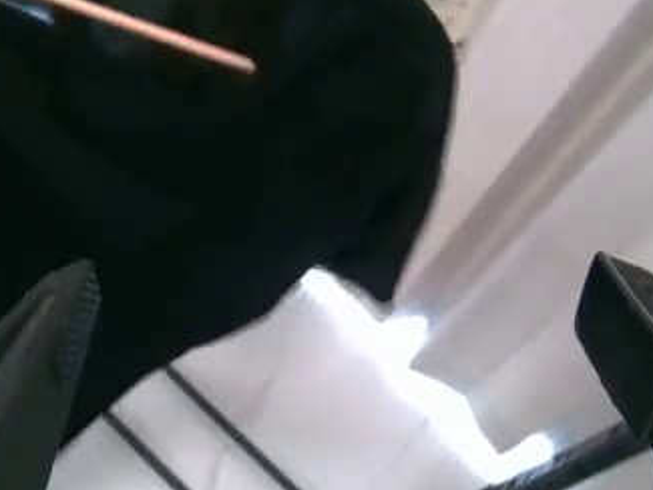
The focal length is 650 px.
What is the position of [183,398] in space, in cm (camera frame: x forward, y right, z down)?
(117.7, -26.4, 28.6)

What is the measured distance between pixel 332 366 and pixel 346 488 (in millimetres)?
245

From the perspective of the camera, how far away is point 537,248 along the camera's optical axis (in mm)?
1007

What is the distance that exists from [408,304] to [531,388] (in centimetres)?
26.5

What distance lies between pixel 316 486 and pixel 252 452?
0.439ft

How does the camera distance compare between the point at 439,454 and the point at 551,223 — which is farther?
the point at 439,454

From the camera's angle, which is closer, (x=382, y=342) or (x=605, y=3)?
(x=605, y=3)

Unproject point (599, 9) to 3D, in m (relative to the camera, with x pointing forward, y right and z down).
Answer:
(0.828, 0.330, -0.284)

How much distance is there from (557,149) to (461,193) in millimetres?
172

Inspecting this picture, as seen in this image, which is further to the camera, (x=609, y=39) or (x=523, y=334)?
(x=523, y=334)

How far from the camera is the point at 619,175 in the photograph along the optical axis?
35.12 inches

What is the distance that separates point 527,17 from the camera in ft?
2.910

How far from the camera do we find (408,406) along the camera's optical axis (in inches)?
51.11

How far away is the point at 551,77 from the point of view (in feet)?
2.952

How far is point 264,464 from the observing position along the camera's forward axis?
3.790 ft

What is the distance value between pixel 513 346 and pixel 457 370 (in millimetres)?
144

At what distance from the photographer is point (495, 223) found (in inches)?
40.93

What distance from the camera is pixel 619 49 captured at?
83.6 centimetres

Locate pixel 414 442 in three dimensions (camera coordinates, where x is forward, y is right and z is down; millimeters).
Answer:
(1275, 174, 393)

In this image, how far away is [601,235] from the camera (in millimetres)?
939

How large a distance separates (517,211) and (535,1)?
29.7cm
